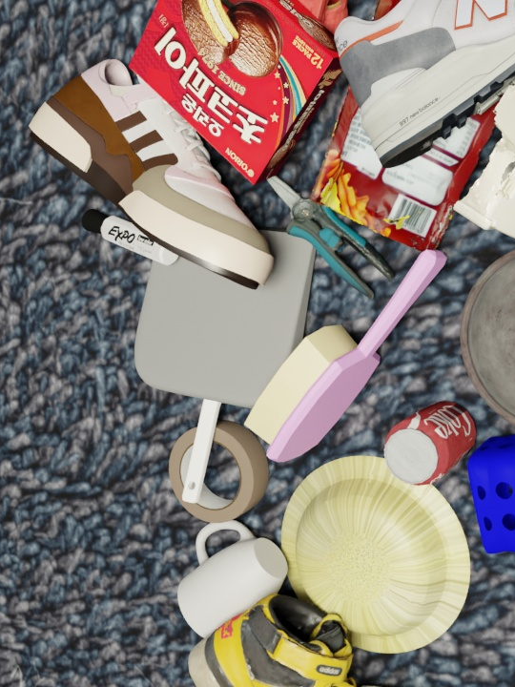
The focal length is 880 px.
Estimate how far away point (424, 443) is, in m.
0.681
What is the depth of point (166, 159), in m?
0.716
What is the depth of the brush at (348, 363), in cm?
73.2
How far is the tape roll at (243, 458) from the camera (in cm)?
83.5
